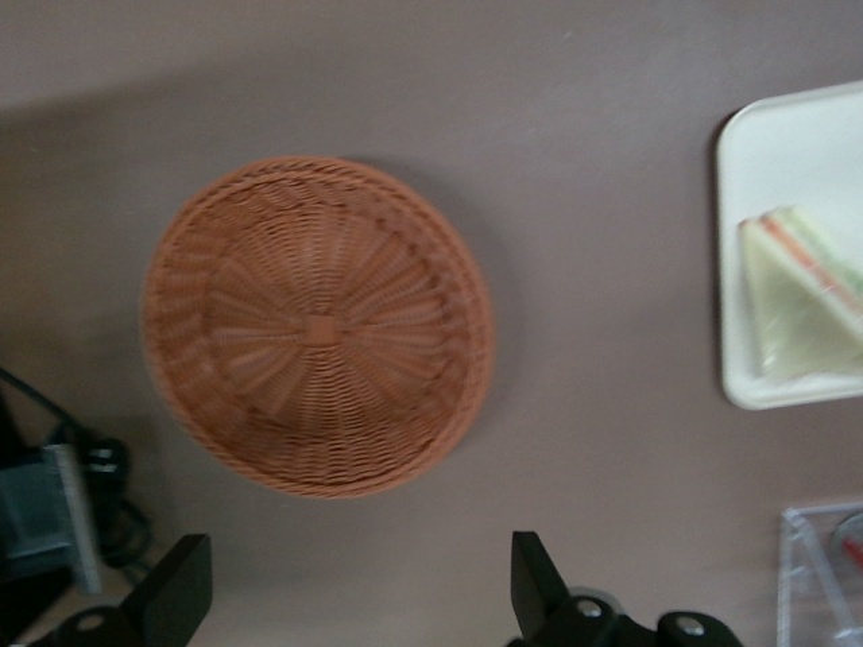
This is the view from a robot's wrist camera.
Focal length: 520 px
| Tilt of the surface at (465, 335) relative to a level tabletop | 62° |
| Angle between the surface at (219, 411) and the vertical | 32° |
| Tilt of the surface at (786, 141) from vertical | 90° |
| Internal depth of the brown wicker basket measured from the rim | 1.7 in |
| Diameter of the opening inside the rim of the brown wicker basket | 10.8 in |
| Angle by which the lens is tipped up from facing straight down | 14° |
